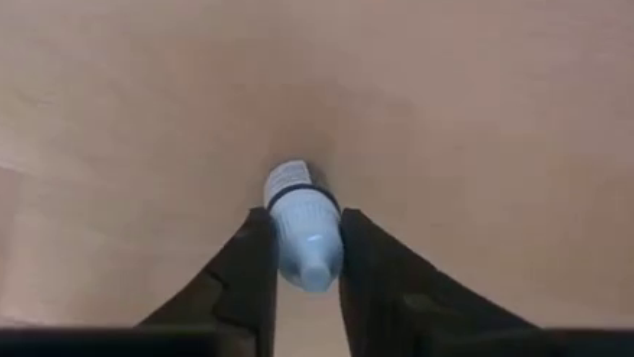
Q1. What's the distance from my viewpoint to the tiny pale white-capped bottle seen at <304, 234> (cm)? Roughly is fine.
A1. Its depth is about 10cm.

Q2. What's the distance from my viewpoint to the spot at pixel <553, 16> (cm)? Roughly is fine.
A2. Its depth is about 13cm.

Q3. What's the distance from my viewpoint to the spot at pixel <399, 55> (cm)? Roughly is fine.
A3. Its depth is about 13cm.

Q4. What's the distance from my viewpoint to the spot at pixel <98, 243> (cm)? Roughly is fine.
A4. Its depth is about 13cm.

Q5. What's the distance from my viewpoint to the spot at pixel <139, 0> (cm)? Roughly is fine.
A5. Its depth is about 12cm.

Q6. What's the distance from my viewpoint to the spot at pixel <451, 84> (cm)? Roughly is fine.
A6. Its depth is about 14cm.

